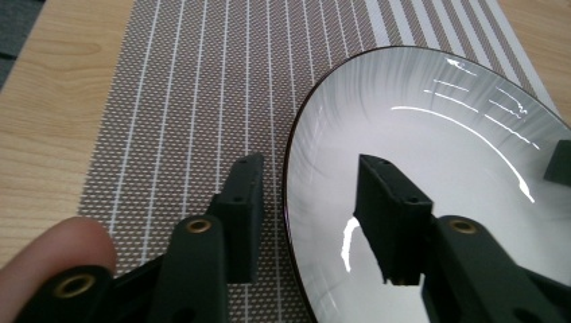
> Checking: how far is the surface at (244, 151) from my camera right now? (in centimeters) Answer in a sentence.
The camera is separated from the surface at (244, 151) by 13.8cm.
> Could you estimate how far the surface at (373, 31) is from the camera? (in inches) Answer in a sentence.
In camera coordinates, the surface at (373, 31) has a depth of 8.1in.
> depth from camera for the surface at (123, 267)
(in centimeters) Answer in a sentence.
From the viewpoint of this photo, the surface at (123, 267) is 10.5cm away.
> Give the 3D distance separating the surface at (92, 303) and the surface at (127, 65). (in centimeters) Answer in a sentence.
Between the surface at (92, 303) and the surface at (127, 65), the distance is 12.6cm.
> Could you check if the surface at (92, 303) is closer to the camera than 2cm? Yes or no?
No.
